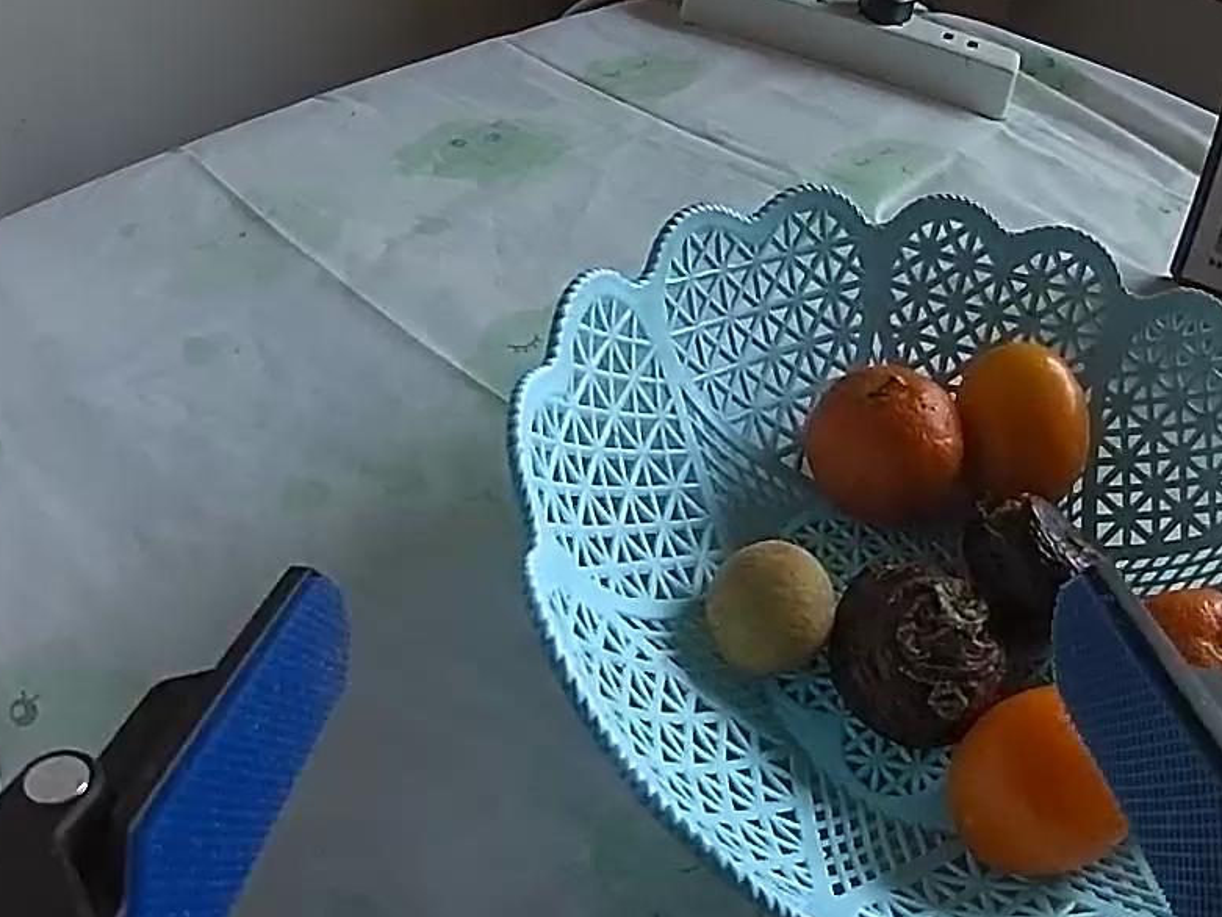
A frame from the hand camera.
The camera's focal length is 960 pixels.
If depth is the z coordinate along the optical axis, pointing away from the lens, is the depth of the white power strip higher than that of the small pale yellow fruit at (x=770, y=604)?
Yes.
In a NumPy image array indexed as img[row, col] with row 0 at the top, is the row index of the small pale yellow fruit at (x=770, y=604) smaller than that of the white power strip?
No.
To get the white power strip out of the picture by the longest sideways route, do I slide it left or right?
Left.
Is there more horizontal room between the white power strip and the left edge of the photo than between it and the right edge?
Yes.
